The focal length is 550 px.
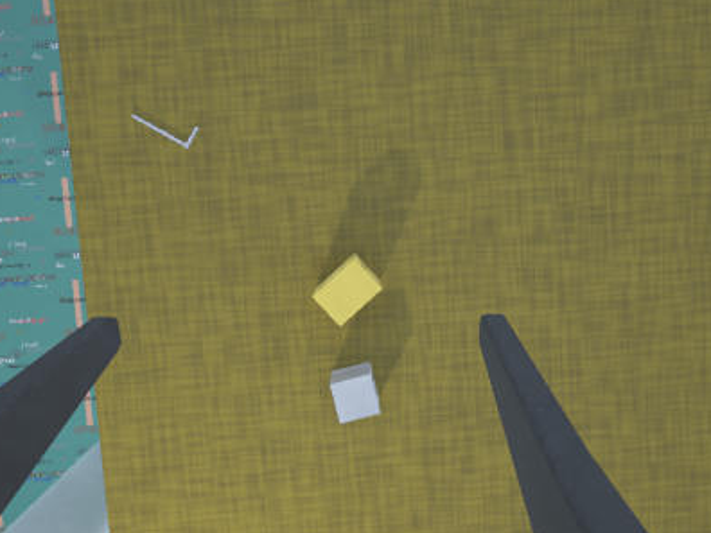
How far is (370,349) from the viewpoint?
1.353ft

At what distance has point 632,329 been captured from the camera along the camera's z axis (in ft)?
1.344

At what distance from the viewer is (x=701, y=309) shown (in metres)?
0.407

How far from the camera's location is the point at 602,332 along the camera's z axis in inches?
16.14

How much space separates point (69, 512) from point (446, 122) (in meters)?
0.576

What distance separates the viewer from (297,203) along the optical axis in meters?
0.398

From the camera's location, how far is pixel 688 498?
42.7cm

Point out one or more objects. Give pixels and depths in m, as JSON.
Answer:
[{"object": "cube", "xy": [354, 392], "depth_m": 0.387}, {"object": "block", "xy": [347, 289], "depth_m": 0.371}, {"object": "hex key", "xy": [167, 133], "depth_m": 0.389}]

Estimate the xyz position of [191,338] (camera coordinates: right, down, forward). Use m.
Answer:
(-0.121, 0.052, 0.412)

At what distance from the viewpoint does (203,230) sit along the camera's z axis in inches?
15.79

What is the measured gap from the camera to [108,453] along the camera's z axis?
1.390 ft

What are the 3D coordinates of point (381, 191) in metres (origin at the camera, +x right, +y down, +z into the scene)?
(0.020, -0.056, 0.397)
